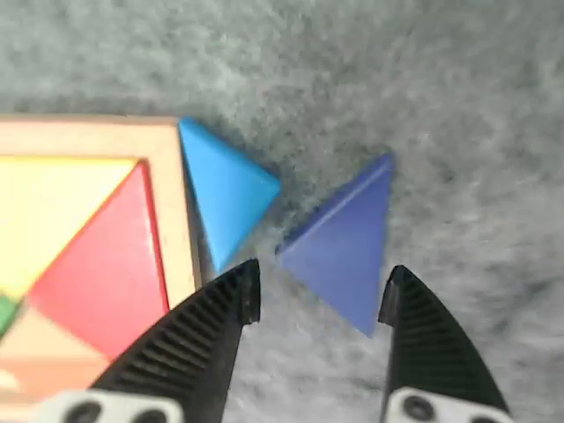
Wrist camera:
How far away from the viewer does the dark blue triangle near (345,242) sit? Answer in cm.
12.7 cm
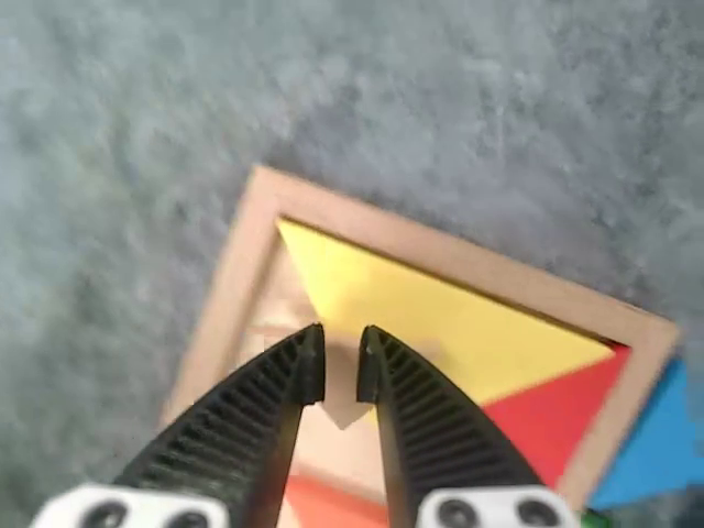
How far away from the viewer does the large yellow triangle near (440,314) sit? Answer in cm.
13.2 cm
